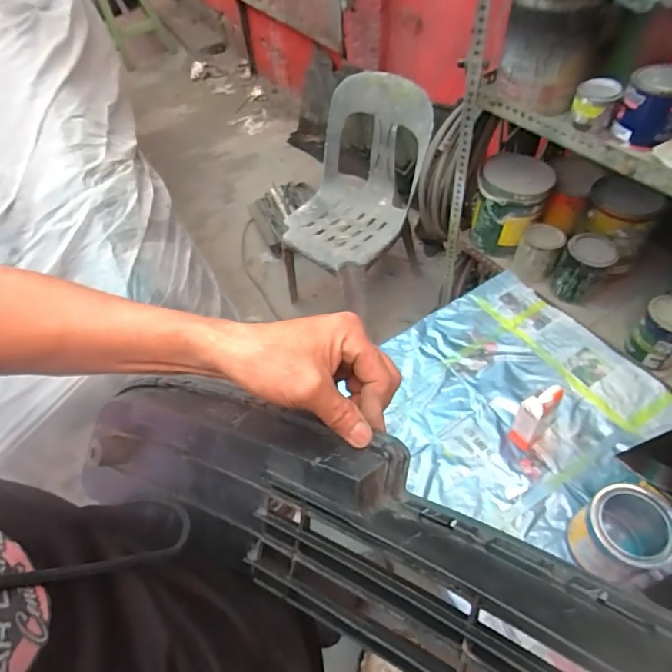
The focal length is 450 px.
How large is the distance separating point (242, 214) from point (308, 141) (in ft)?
1.832

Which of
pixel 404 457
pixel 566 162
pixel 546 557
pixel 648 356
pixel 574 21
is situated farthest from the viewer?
pixel 566 162

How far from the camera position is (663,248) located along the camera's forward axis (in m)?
1.119

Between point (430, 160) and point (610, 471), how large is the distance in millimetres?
821

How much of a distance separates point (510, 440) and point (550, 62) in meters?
0.660

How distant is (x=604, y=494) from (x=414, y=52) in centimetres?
164.6

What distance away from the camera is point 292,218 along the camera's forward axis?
1561mm

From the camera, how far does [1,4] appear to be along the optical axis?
52.05 inches

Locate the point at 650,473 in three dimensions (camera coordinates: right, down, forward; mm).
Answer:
(408, 178, 585)

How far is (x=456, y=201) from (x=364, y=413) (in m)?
0.947

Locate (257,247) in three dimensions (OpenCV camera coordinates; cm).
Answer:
(-35.5, -40.0, 202.6)

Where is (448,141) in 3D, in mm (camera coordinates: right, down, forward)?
(264, -457, 1056)

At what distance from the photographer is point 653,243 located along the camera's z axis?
3.720ft

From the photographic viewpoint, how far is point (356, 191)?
161.1cm

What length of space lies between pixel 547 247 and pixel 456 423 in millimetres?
506

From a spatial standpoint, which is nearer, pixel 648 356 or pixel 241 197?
pixel 648 356

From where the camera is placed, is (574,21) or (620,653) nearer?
(620,653)

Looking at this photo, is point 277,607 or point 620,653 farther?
point 277,607

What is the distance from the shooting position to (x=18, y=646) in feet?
0.593

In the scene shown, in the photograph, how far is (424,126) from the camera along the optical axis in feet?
4.197

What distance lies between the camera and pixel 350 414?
31.7 cm

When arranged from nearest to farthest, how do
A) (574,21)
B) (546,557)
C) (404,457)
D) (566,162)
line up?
(546,557)
(404,457)
(574,21)
(566,162)

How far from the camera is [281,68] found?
2459mm
